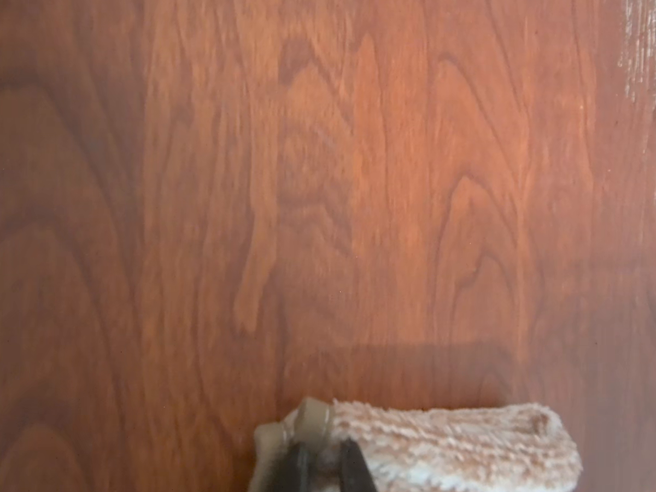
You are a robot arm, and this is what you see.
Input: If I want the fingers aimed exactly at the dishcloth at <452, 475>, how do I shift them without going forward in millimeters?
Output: You'd go 34 mm to the right and 11 mm down.
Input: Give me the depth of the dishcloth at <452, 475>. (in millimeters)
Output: That's 101 mm.
